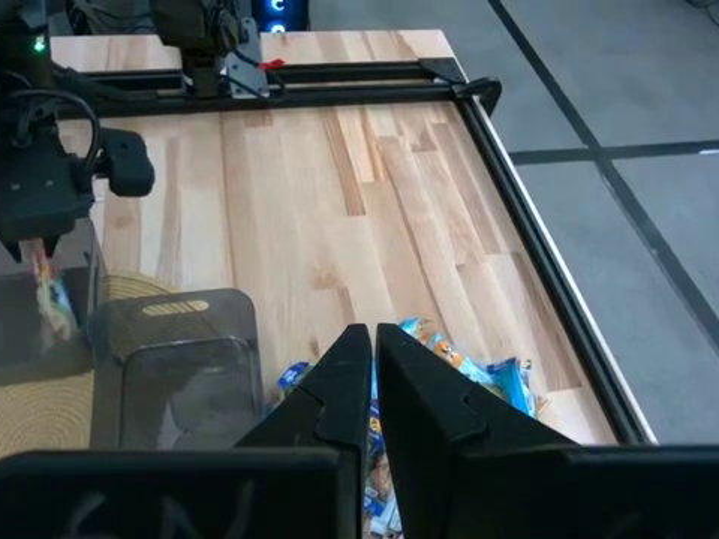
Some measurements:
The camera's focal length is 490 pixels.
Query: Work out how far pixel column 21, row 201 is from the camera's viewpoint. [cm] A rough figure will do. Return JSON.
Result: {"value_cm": 30}
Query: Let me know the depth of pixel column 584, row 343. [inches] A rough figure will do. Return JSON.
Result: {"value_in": 21}
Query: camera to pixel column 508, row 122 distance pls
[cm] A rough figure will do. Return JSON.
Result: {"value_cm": 210}
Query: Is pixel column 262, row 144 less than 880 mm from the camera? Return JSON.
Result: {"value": true}
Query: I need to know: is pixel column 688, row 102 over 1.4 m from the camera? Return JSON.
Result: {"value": true}
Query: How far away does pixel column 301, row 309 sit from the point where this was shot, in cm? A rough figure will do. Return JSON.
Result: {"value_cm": 52}
